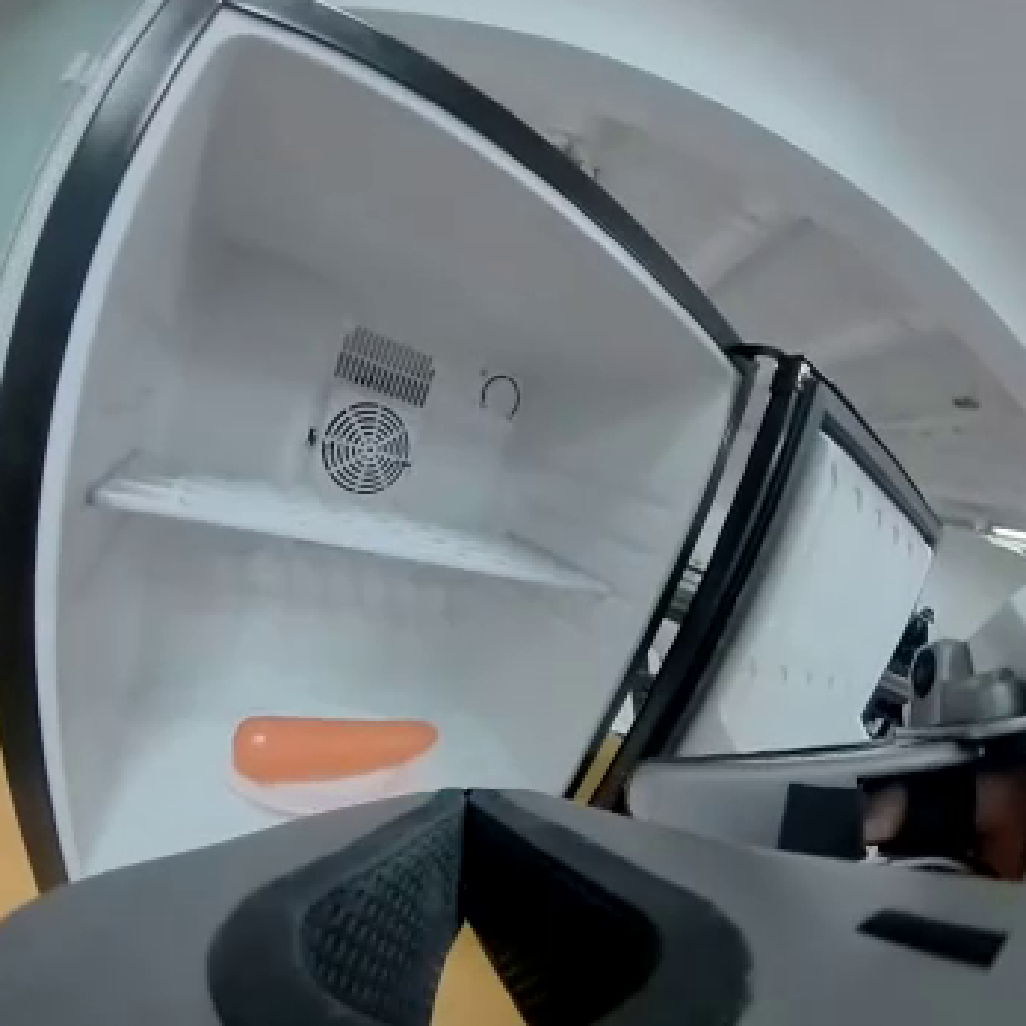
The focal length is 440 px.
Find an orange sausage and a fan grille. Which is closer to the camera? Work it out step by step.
Orange sausage: at (329, 749), depth: about 32.0 cm
Fan grille: at (362, 450), depth: about 38.1 cm
Depths: 32.0 < 38.1
Answer: orange sausage
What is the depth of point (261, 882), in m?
0.062
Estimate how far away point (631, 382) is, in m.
0.350
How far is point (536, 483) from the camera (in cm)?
45.0
